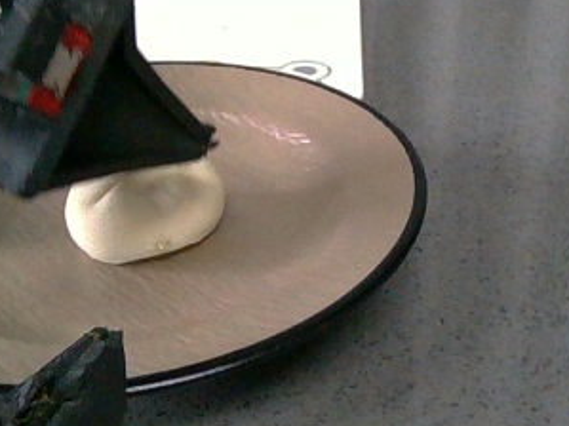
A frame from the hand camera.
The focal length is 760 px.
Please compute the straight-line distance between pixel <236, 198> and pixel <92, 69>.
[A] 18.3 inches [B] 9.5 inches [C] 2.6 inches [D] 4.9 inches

D

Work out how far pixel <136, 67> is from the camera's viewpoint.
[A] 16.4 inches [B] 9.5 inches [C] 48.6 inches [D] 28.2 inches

B

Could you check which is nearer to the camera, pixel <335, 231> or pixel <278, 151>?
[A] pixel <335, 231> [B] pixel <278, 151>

A

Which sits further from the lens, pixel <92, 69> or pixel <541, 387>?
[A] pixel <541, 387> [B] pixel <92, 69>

A

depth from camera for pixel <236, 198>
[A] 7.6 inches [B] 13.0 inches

B

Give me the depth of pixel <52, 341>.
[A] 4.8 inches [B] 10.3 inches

B

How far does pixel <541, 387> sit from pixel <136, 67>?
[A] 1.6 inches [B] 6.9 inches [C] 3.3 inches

B

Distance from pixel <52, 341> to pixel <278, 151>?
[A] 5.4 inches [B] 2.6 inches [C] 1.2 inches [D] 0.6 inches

A

